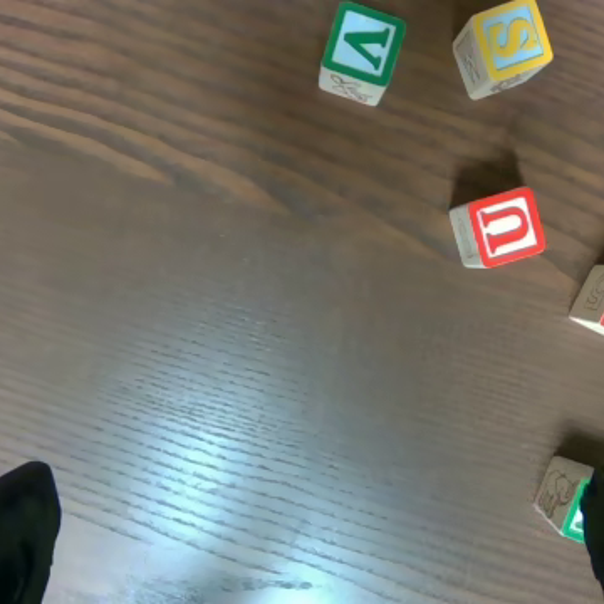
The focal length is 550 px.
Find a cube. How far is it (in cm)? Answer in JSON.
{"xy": [366, 39], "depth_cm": 23.2}
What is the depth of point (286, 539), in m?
0.28
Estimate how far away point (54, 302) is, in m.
0.27
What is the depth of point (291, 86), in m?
0.26
